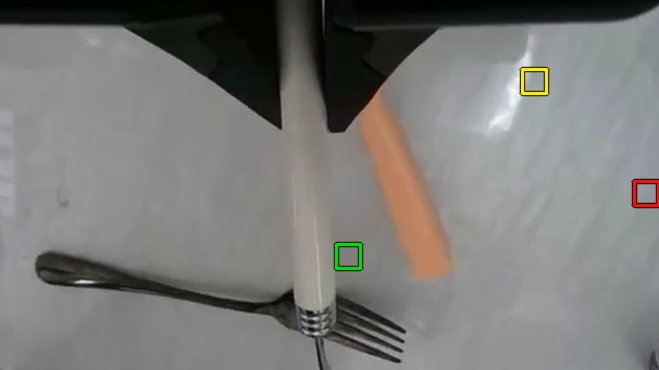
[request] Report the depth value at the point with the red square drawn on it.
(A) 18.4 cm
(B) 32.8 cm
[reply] A
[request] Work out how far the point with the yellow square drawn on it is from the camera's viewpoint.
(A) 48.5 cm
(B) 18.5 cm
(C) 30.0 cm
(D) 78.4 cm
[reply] B
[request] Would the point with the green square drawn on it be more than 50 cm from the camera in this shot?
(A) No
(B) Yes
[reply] A
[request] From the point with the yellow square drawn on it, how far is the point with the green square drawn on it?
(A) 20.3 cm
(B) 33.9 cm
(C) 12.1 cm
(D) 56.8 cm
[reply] C
